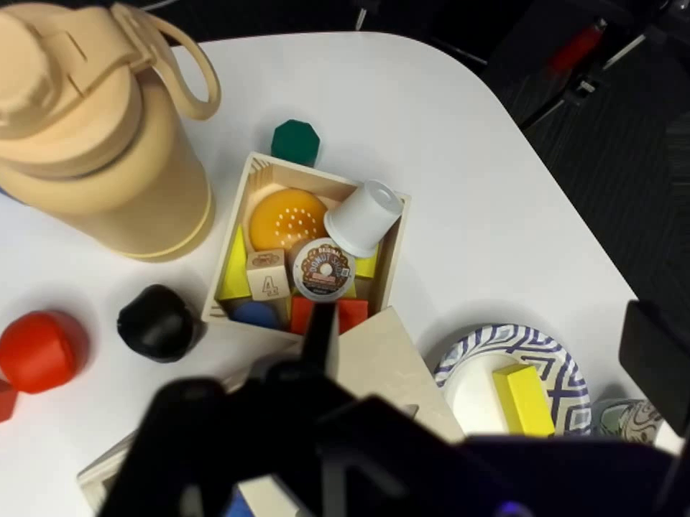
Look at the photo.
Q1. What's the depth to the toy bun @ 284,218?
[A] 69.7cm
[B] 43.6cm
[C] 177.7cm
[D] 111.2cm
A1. B

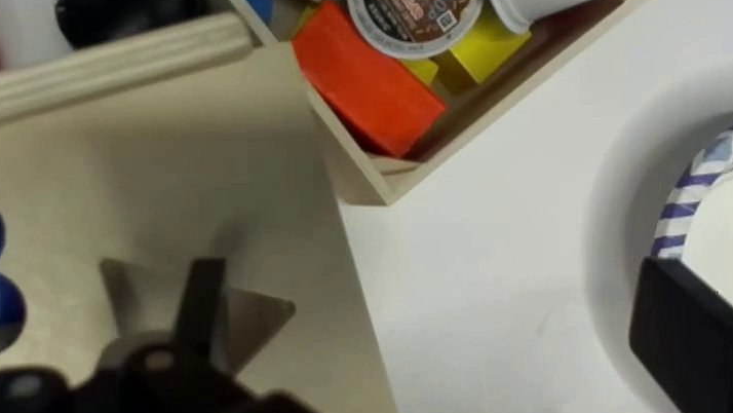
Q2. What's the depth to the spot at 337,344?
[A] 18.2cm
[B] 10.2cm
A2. A

